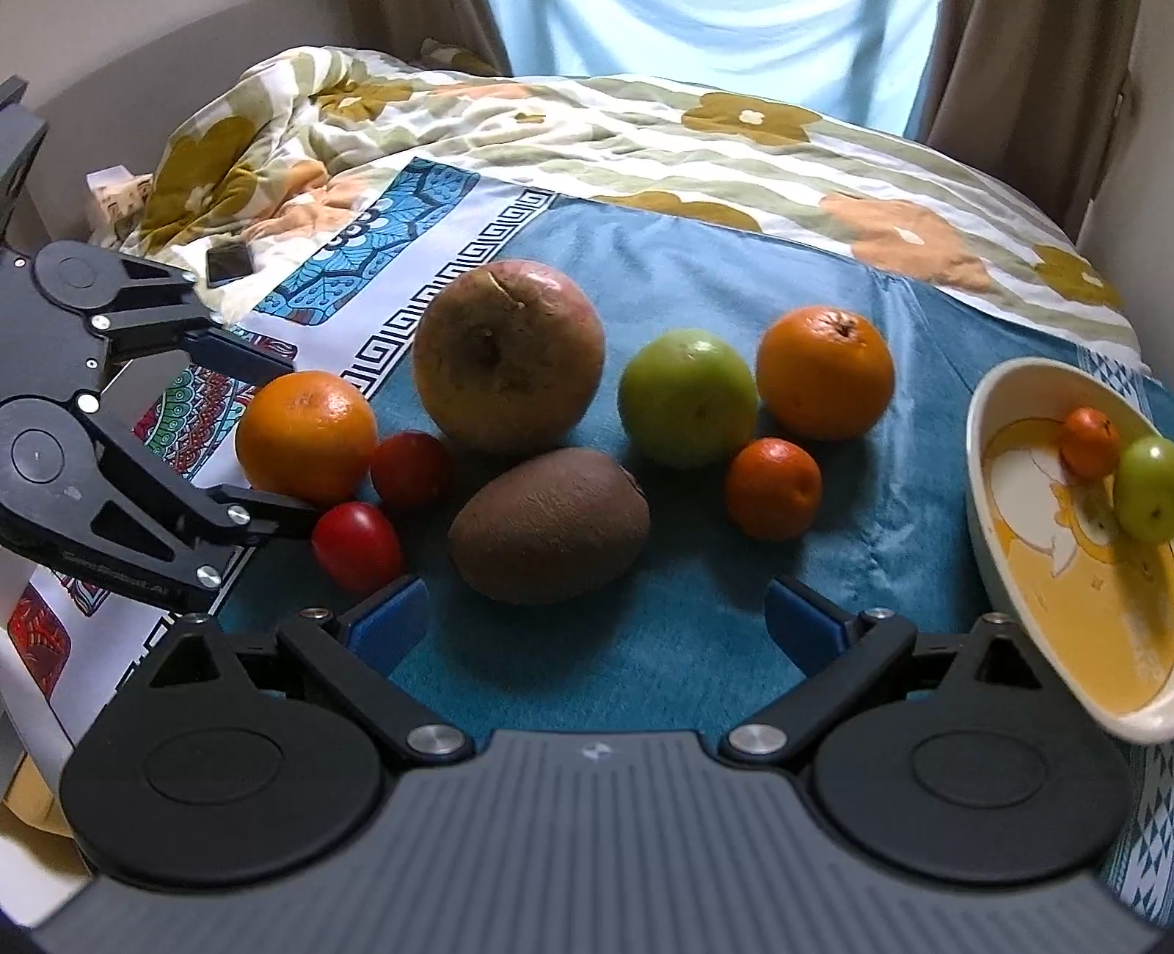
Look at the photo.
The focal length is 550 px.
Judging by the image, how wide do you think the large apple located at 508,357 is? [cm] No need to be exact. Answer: 7 cm
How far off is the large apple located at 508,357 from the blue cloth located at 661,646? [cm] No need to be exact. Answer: 11 cm
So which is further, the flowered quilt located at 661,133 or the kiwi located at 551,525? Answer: the flowered quilt
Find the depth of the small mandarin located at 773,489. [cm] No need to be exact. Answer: 18 cm
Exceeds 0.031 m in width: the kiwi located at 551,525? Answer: yes
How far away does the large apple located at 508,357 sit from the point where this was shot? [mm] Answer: 179 mm
